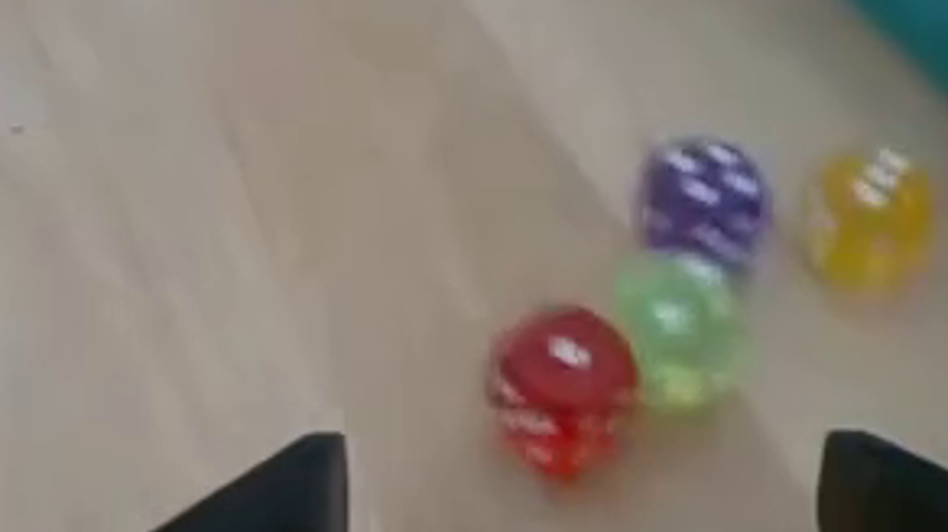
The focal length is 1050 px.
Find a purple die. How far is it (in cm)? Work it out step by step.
Position in the image: (702, 212)
Edge pixels: (641, 180), (767, 220)
Span in pixels = sqrt((767 - 641)^2 + (220 - 180)^2) = 132 px
Actual span: about 1.8 cm
Depth = focal length * actual span / span in pixels = 1050 * 1.8 / 132 = 14.3 cm
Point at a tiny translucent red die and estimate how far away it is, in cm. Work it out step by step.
Position in the image: (563, 374)
Edge pixels: (508, 443), (619, 333)
Span in pixels = sqrt((619 - 508)^2 + (443 - 333)^2) = 156 px
Actual span: about 1.8 cm
Depth = focal length * actual span / span in pixels = 1050 * 1.8 / 156 = 12.1 cm
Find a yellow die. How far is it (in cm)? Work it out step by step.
Position in the image: (868, 193)
Edge pixels: (870, 150), (870, 290)
Span in pixels = 290 - 150 = 140 px
Actual span: about 1.9 cm
Depth = focal length * actual span / span in pixels = 1050 * 1.9 / 140 = 14.2 cm
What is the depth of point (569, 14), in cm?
18.5
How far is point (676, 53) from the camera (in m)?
0.179
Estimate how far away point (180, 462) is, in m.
0.125
